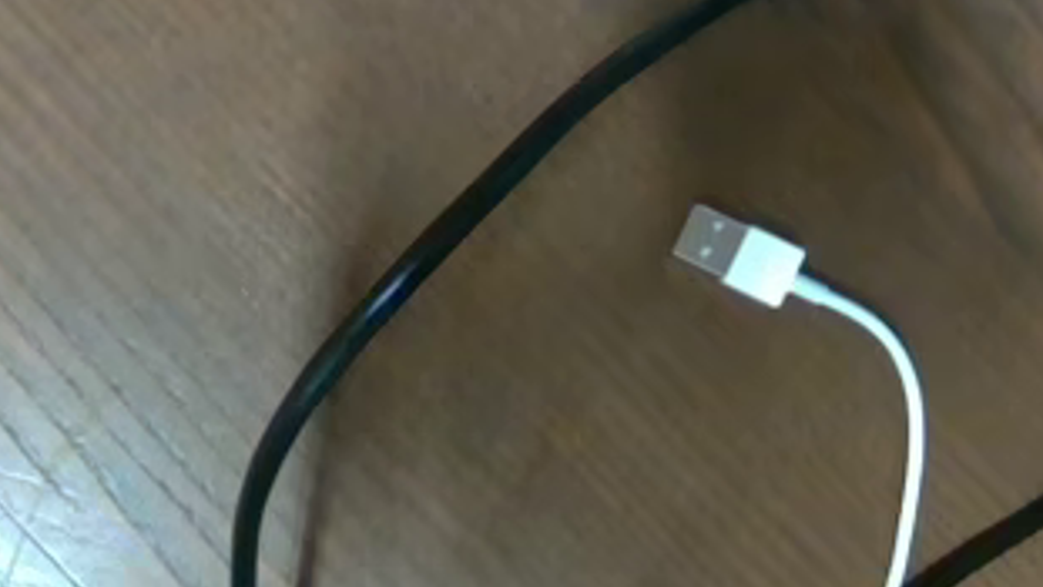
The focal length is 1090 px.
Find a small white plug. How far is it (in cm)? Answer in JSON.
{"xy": [742, 253], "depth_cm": 23.3}
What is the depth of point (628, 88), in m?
0.235
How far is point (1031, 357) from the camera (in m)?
0.240
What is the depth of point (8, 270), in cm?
22.5
